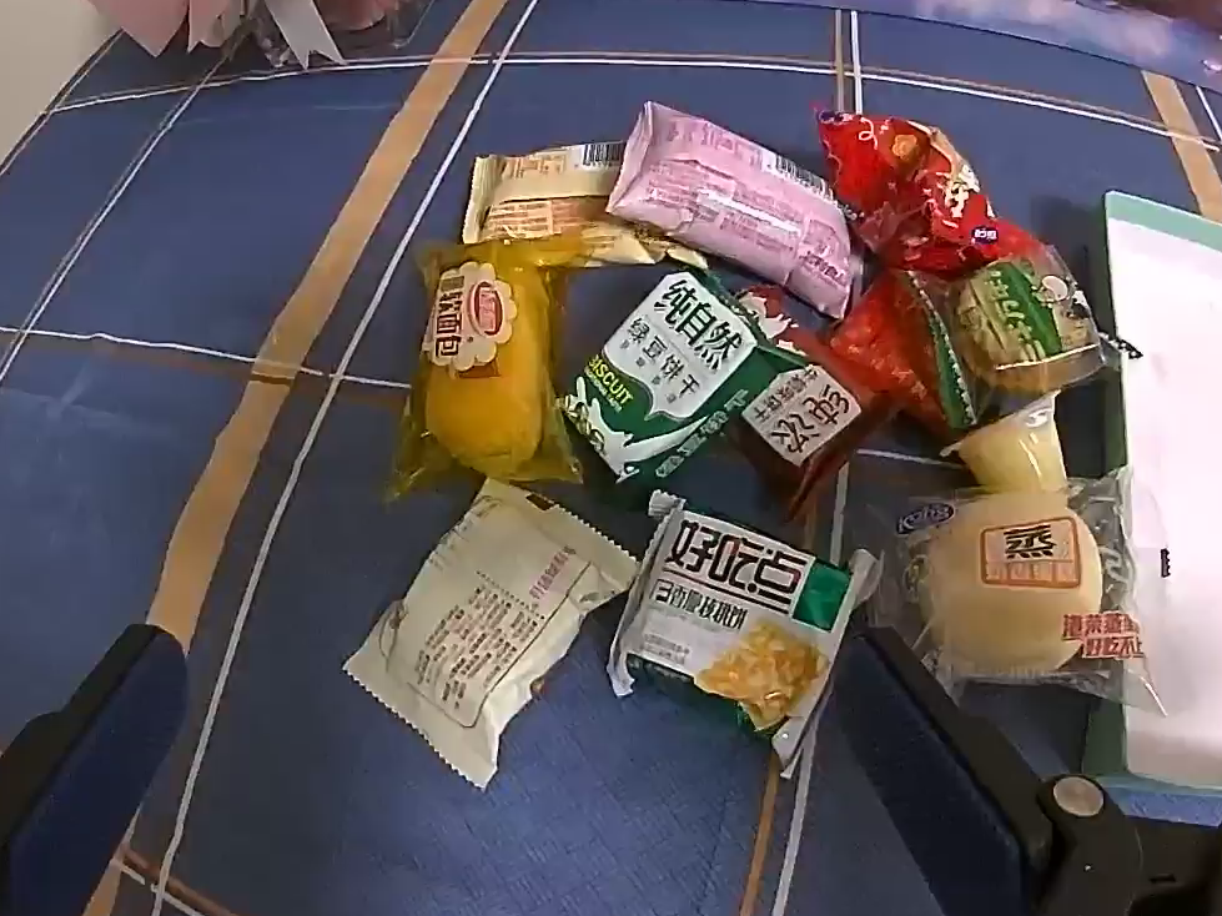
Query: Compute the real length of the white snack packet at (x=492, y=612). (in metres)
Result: 0.084 m
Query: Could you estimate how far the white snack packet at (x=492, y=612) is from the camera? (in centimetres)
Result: 22.4 cm
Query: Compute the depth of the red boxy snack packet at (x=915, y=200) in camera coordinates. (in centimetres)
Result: 23.0 cm
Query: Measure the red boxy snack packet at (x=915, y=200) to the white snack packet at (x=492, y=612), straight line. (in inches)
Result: 7.8 in
